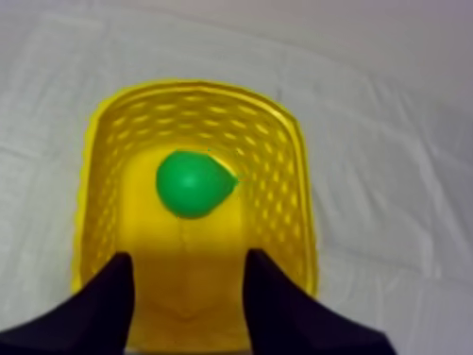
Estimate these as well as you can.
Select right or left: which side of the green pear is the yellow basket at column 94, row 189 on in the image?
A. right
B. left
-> B.
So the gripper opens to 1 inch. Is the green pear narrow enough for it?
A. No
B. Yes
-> A.
